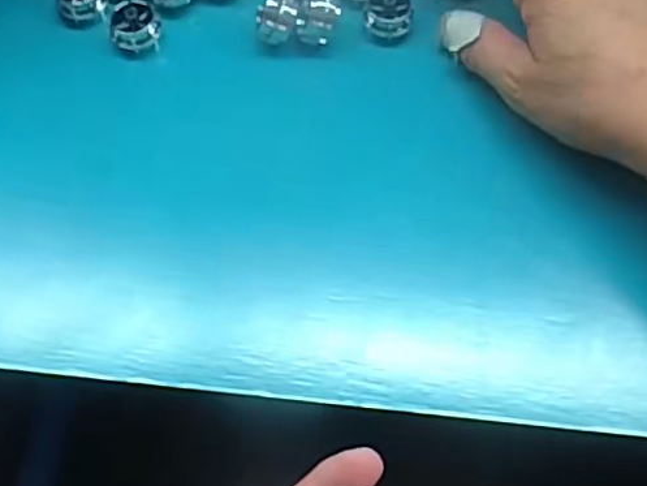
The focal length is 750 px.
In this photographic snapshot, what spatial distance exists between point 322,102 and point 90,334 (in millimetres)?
151

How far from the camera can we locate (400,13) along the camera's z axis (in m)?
0.359

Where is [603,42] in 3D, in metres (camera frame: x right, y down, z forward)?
(0.104, -0.075, 0.283)

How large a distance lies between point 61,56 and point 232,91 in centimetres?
8.8

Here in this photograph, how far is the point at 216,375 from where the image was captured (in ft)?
0.945

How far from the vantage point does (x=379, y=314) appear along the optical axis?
299mm

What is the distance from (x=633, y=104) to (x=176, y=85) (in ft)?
0.684

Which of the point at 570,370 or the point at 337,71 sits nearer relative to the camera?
the point at 570,370

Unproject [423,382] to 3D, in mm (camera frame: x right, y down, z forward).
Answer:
(38, 53, 284)

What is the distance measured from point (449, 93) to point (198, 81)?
12.2cm

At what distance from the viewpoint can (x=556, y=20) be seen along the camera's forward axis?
29.7 centimetres

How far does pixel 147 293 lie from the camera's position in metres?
0.311

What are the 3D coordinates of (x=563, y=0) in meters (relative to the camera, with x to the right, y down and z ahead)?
(0.094, -0.095, 0.298)

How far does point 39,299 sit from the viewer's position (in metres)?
0.309

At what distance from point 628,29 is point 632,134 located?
0.136ft

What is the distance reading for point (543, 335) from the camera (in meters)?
0.292

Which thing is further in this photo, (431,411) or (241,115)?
(241,115)

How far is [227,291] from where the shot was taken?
0.311 m

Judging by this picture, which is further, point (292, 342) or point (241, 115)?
point (241, 115)

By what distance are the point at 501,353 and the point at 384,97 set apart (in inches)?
5.27

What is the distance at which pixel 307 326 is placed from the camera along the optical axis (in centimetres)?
29.9
